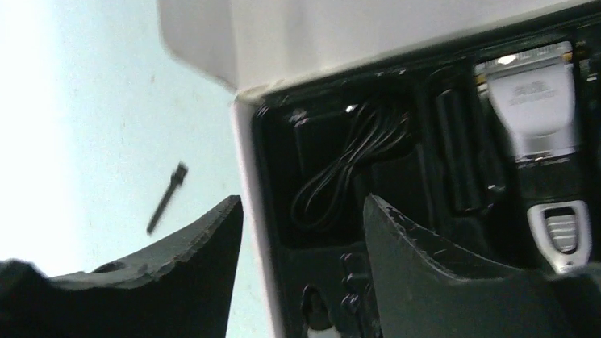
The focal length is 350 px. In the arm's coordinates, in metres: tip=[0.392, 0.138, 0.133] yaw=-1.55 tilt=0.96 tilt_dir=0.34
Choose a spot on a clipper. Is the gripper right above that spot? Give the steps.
Clipper: pixel (526, 85)
Going straight down, the gripper lands at: (369, 188)
Error right in the picture ~ 0.094 m
Error up in the picture ~ 0.059 m
Picture right, in the arm's axes = (cos(yaw), sin(yaw)) = (cos(-1.55), sin(-1.55)) = (0.021, -1.000)
Picture up, in the arm's axes = (-sin(yaw), cos(yaw)) = (1.000, 0.021)
Move = error right * picture right + error up * picture up = 0.094 * (0.021, -1.000) + 0.059 * (1.000, 0.021) = (0.061, -0.093) m
New position = tip + move = (0.392, 0.138) + (0.061, -0.093) = (0.453, 0.045) m
Length of the move = sqrt(0.061**2 + (-0.093)**2) = 0.111 m
Lined up (within 0.02 m)? 0.111 >= 0.02, so no
